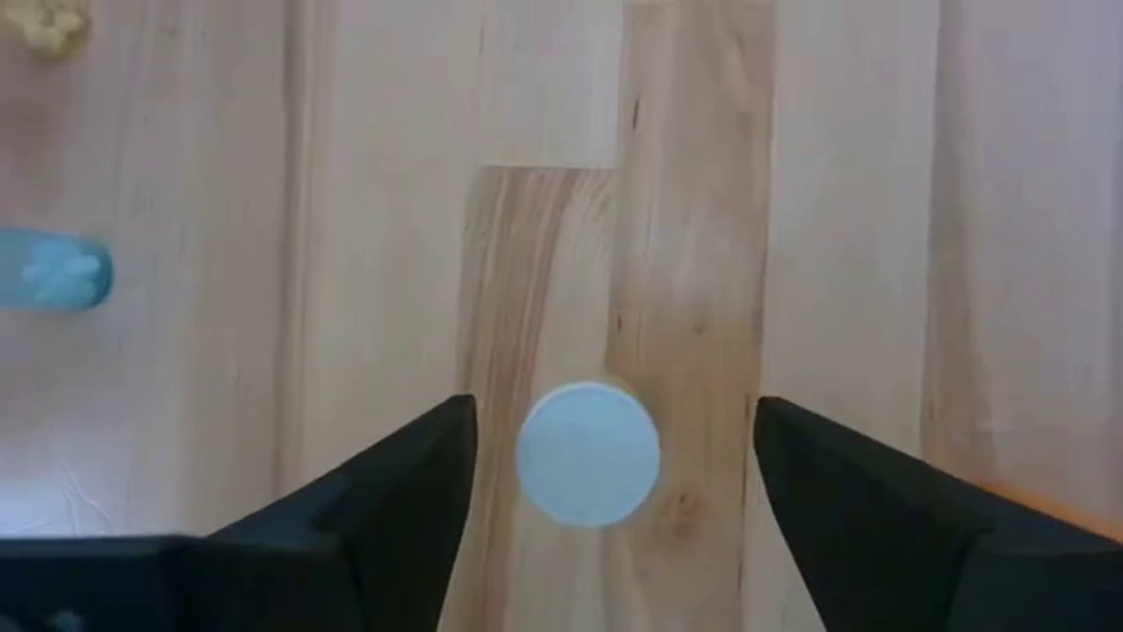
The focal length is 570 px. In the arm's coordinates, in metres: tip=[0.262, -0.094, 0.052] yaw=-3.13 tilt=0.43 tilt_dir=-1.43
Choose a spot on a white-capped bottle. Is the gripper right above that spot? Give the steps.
White-capped bottle: at (588, 452)
Where the gripper would land: (619, 420)
Gap right in the image ≈ -0.006 m
Gap up in the image ≈ -0.005 m
Image right, in the arm's axes = (cos(yaw), sin(yaw)) = (cos(-3.13), sin(-3.13)) = (-1.000, -0.012)
Image up, in the arm's axes = (-sin(yaw), cos(yaw)) = (0.012, -1.000)
Move = gap right × image right + gap up × image up = -0.006 × (-1.000, -0.012) + (-0.005) × (0.012, -1.000) = (0.006, 0.005) m
New position = tip + move = (0.262, -0.094) + (0.006, 0.005) = (0.268, -0.089) m
Distance to move = √(0.006² + 0.005²) = 0.008 m
Lined up (within 0.02 m)? 0.008 < 0.02, so yes
